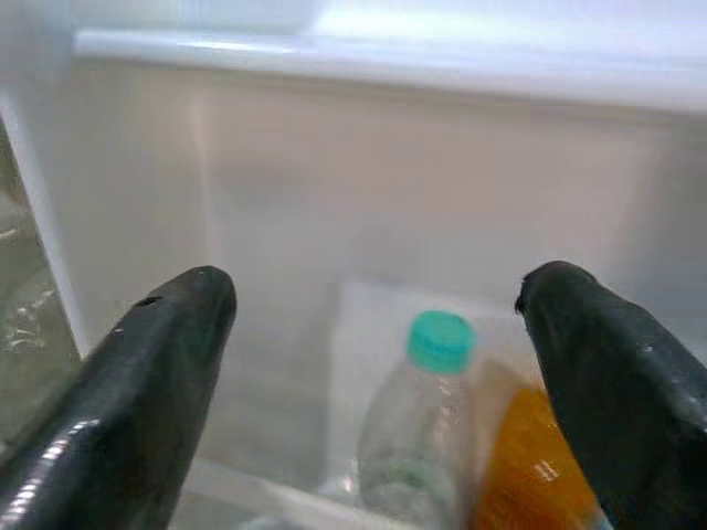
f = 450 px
- In this picture, how far from the camera is the surface at <273, 510> in centimetres? Leave out the unit.
= 22.4
- what depth is the surface at <185, 319> at
(in centimetres) Leave out the unit.
= 7.4
- What depth does the camera see the surface at <66, 222> at in centimetres? Leave out the unit.
= 18.6
- From the camera's point of view, is the surface at <362, 442> or the surface at <509, 468> farther away?
= surface at <362, 442>
- delta depth the surface at <201, 163> vs the surface at <164, 393> in centimetres? Leave out the unit.
= 17.0
